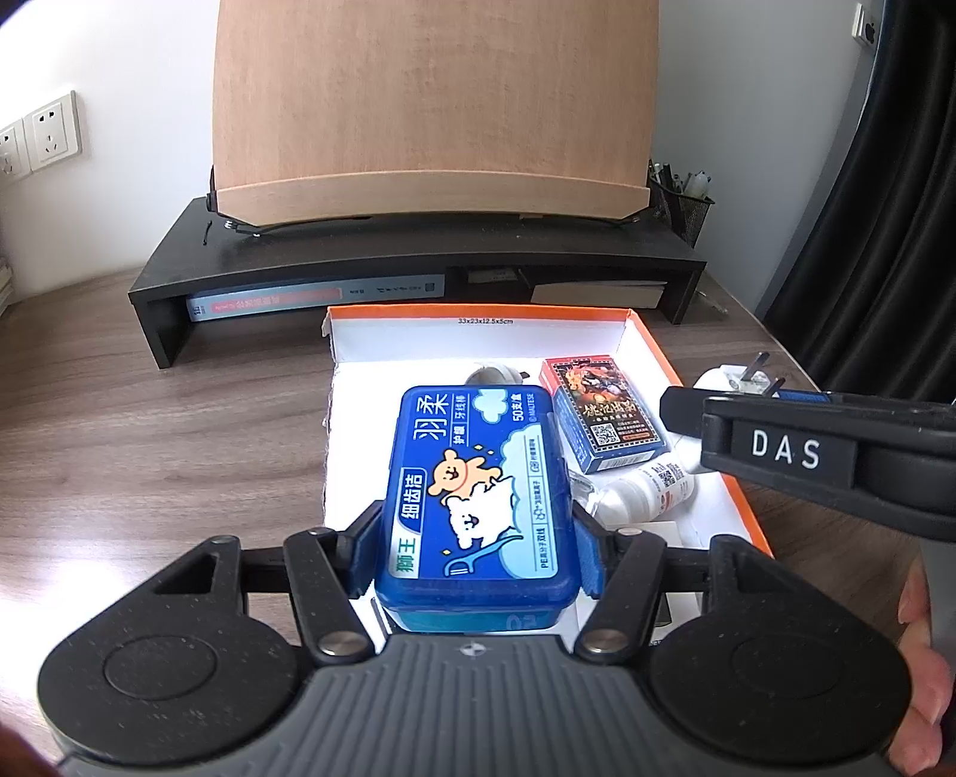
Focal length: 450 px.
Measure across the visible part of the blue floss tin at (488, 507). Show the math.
Physical span ≈ 5.5 cm
Opposite edges: (383, 509), (570, 507)
Span in the image = √((570 - 383)² + (509 - 507)²) = 187 px
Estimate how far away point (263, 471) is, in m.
0.250
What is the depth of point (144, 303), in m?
0.253
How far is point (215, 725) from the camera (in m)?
0.038
